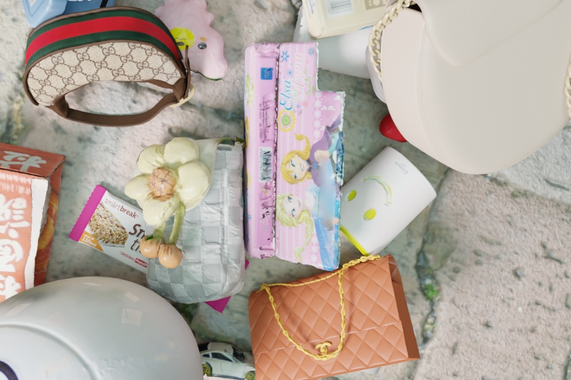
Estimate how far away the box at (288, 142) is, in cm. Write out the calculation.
Edges: (294, 42), (294, 262)
Real span ~ 22.9 cm
Span in pixels = 262 - 42 = 220 px
Focal length ~ 590 px
Depth = focal length * real span / span in pixels = 590 * 22.9 / 220 = 61.4 cm
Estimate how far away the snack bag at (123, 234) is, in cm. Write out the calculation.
Edges: (75, 221), (230, 297)
Real span ~ 19.8 cm
Span in pixels = sqrt((230 - 75)**2 + (297 - 221)**2) = 173 px
Depth = focal length * real span / span in pixels = 590 * 19.8 / 173 = 67.5 cm
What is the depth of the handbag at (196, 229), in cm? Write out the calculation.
Edges: (185, 137), (185, 303)
Real span ~ 17.1 cm
Span in pixels = 303 - 137 = 166 px
Depth = focal length * real span / span in pixels = 590 * 17.1 / 166 = 60.8 cm
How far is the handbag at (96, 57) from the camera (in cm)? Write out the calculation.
Edges: (22, 76), (190, 76)
Real span ~ 17.3 cm
Span in pixels = 190 - 22 = 168 px
Depth = focal length * real span / span in pixels = 590 * 17.3 / 168 = 60.8 cm
